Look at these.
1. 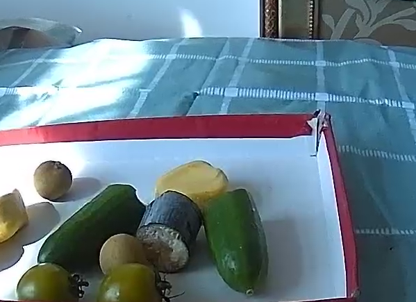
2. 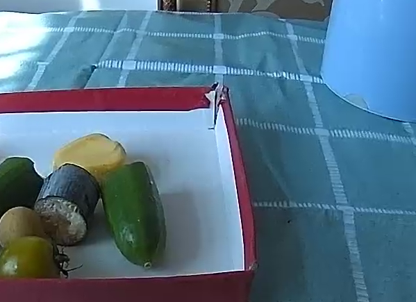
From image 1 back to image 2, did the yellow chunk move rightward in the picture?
No
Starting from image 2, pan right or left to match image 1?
Left
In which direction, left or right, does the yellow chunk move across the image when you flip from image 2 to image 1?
Right
